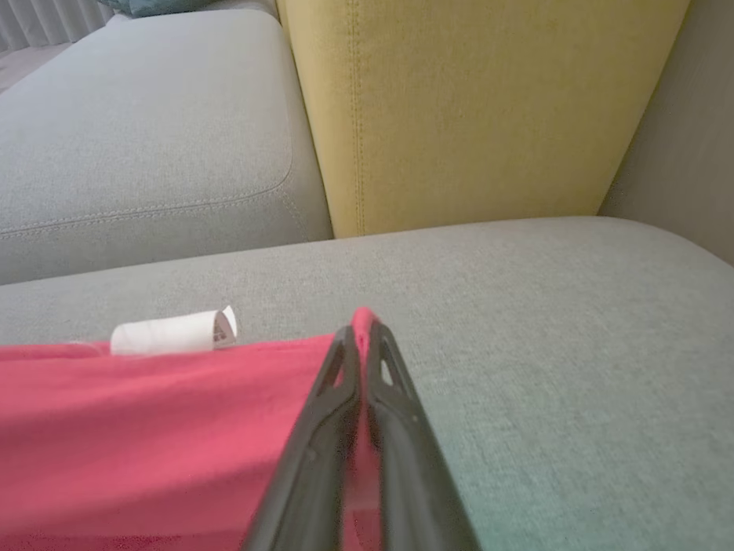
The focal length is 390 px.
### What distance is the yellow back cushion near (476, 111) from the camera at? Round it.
Roughly 0.33 m.

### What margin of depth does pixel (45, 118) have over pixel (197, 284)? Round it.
Pixel (45, 118) is farther by 0.26 m.

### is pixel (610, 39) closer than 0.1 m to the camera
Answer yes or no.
no

